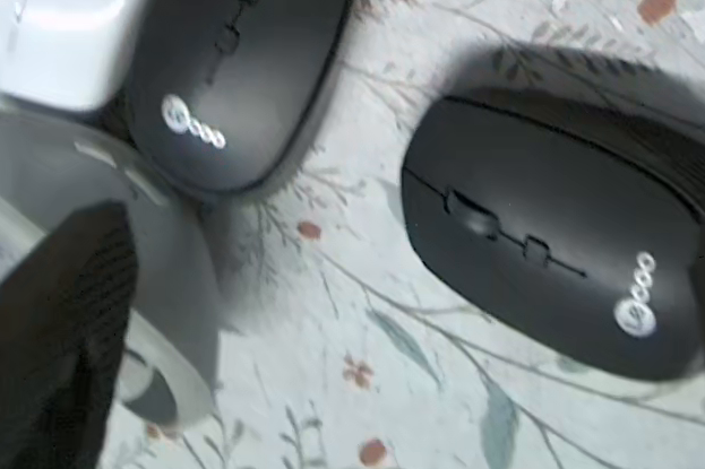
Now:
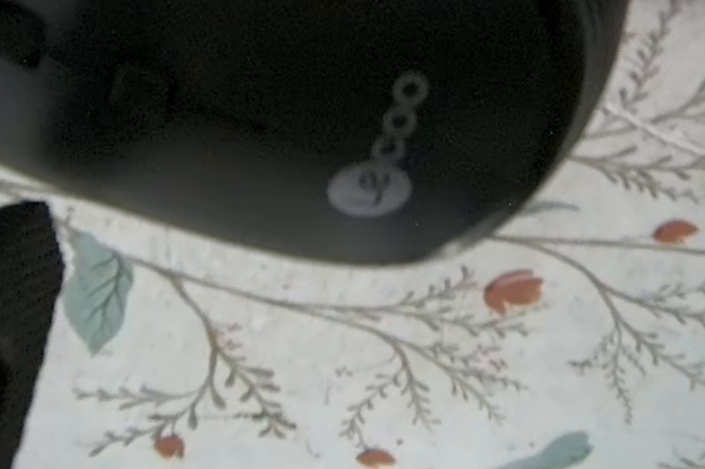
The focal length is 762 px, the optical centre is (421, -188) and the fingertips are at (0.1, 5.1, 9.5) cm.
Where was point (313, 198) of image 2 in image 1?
[609, 317]
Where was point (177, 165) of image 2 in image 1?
[551, 298]
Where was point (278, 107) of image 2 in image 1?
[591, 265]
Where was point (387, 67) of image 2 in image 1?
[635, 249]
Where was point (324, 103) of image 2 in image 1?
[610, 265]
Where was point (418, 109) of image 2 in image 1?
[651, 273]
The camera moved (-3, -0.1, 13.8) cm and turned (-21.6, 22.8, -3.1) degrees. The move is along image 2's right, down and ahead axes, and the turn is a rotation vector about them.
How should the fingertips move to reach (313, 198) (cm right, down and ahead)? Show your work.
Match in image 1: (609, 317)
Lens distortion: small, but non-square pixels can throw off triangulation
Depth by eye ≈ 8.6 cm
Right of the camera ≈ -1.2 cm
Down from the camera ≈ 4.1 cm
Offset = (right, down, depth) − fingertips = (-1.2, 4.1, 8.6) − (0.1, 5.1, 9.5) = (-1.3, -1.0, -0.9) cm
Would the fingertips close on that exact spot? maybe
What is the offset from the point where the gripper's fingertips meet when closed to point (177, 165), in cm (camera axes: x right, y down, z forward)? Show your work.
Match in image 1: (551, 298)
Lens distortion: small, but non-square pixels can throw off triangulation
Depth by eye ≈ 8.5 cm
Right of the camera ≈ -2.7 cm
Down from the camera ≈ 3.7 cm
Offset = (right, down, depth) − fingertips = (-2.7, 3.7, 8.5) − (0.1, 5.1, 9.5) = (-2.8, -1.4, -1.0) cm
Would the fingertips close on that exact spot? maybe
